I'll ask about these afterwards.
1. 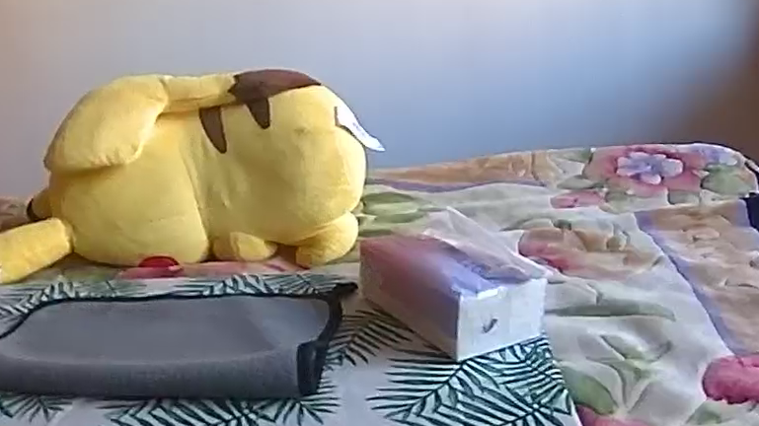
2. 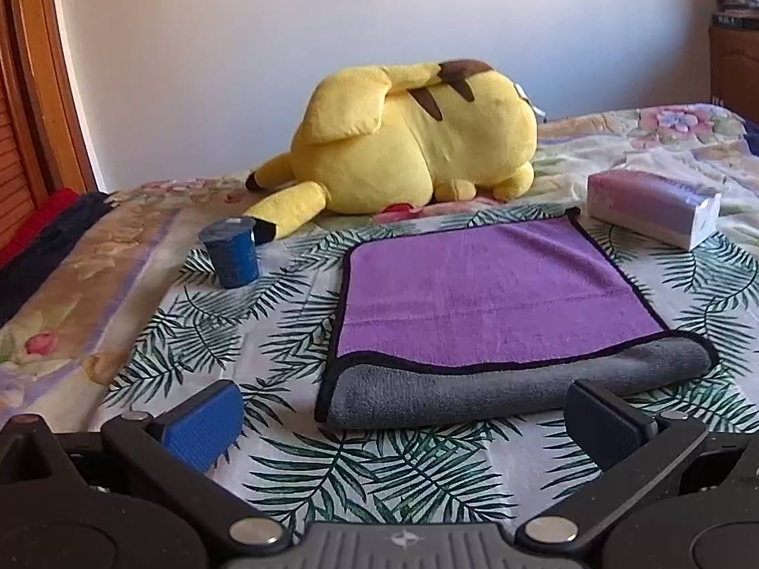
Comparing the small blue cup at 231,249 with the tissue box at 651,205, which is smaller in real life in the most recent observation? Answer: the small blue cup
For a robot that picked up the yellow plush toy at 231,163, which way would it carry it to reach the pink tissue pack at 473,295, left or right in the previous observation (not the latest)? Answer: right
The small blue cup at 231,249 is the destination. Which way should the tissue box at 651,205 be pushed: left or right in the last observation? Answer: left
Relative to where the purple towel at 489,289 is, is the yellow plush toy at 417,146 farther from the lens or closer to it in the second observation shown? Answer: farther
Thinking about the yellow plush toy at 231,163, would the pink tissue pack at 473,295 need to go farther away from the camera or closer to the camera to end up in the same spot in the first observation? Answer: farther
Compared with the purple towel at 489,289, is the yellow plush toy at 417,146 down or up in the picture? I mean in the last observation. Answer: up
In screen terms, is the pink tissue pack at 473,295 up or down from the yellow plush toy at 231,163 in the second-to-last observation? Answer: down
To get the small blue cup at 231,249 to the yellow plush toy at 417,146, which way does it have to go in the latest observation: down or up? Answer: up
